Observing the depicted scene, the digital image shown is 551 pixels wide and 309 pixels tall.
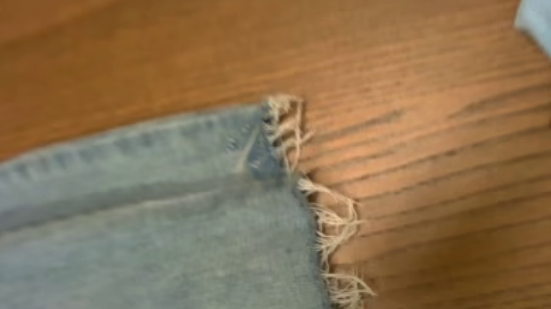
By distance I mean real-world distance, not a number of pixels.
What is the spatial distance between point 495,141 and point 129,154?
20.3cm

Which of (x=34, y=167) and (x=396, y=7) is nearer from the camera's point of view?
(x=396, y=7)

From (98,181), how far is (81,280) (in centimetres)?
6.1

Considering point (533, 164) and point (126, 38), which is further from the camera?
point (126, 38)

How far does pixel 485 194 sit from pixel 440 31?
8.4cm

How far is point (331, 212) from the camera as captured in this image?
23.9cm

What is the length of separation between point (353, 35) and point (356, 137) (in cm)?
5.4

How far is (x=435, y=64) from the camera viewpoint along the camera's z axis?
0.23 m

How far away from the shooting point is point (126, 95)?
0.28 meters

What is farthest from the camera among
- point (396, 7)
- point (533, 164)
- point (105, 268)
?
point (105, 268)

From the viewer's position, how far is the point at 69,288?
11.26 inches

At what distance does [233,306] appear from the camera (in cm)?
25.2

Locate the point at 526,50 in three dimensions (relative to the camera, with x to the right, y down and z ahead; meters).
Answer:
(0.122, -0.051, 0.214)

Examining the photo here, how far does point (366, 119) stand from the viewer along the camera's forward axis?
23.6cm

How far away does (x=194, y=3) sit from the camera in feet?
0.89

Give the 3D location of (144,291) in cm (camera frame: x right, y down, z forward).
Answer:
(-7.6, 8.0, 27.0)

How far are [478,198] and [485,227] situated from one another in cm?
1.5

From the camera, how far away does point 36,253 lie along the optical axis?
295mm

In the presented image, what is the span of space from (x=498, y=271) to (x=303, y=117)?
12.5cm

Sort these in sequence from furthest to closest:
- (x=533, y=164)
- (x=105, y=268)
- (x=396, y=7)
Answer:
(x=105, y=268)
(x=396, y=7)
(x=533, y=164)

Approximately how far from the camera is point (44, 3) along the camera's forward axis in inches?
12.01

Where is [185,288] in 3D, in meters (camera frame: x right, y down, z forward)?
(-0.051, 0.076, 0.262)

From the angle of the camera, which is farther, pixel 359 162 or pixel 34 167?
pixel 34 167
